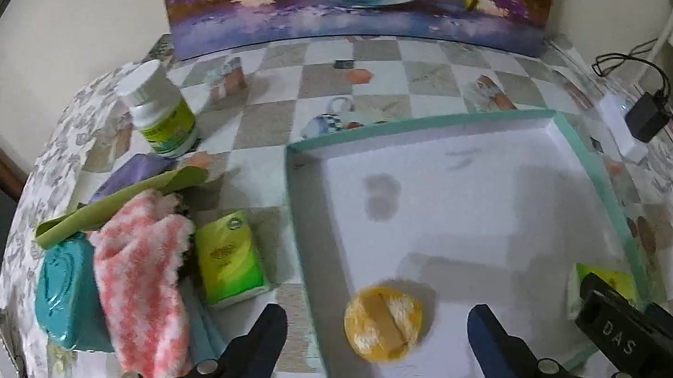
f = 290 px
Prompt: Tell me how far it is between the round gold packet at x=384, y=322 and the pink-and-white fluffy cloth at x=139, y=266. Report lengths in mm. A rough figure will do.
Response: 162 millimeters

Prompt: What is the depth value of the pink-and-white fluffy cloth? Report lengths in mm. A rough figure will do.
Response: 134 millimeters

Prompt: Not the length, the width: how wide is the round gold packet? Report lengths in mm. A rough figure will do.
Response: 52 millimeters

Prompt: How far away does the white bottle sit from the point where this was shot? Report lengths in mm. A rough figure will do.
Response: 199 millimeters

